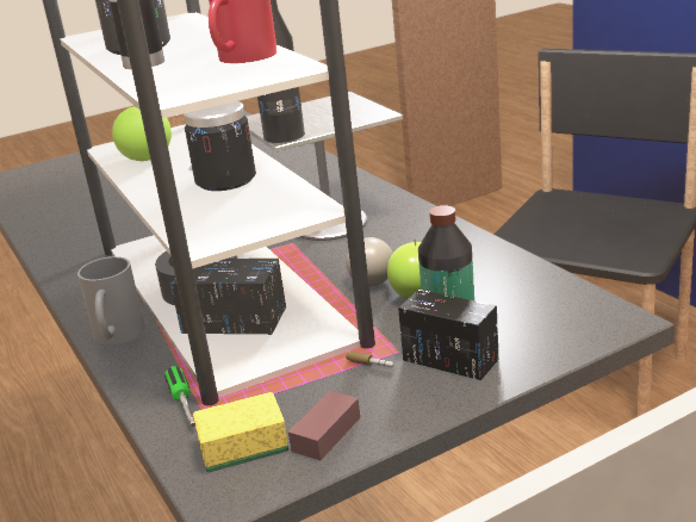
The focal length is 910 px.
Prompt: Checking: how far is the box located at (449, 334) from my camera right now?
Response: 100.9 cm

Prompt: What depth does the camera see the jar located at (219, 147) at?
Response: 110.6 cm

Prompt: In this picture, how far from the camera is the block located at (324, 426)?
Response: 92.6 cm

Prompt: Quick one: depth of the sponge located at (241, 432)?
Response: 91.0 cm

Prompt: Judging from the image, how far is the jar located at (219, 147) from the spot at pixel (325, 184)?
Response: 32.7 cm

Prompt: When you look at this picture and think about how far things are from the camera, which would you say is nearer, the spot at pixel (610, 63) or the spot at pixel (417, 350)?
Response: the spot at pixel (417, 350)

